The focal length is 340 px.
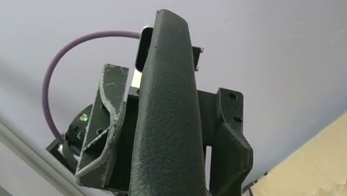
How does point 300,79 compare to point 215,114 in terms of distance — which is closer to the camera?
point 215,114

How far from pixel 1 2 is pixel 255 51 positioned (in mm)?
529

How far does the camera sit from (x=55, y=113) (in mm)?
779

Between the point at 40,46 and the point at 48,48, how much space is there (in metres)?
0.017

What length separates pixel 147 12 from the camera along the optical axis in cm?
71.6

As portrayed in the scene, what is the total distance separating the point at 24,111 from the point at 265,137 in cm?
55.3

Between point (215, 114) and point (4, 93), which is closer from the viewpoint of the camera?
point (215, 114)

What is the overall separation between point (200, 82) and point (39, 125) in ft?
1.245

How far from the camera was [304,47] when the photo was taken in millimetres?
735

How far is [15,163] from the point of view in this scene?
98.2 centimetres

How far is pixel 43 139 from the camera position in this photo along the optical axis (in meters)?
0.790

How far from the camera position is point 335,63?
0.743 m

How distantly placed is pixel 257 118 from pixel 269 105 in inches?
1.52

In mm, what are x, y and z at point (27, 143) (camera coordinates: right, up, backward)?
(-337, -106, -785)

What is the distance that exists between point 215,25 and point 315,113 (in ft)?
1.006

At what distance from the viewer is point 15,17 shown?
28.32 inches

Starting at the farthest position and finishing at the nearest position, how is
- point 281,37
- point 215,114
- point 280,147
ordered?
point 280,147 > point 281,37 > point 215,114

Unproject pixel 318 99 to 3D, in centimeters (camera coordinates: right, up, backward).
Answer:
(32.7, -0.4, -76.5)

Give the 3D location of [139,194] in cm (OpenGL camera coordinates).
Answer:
(-0.7, -2.1, -7.2)

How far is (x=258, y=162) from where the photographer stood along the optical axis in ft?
2.646

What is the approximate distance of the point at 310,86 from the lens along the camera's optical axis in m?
0.757

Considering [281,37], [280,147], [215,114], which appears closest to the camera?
[215,114]
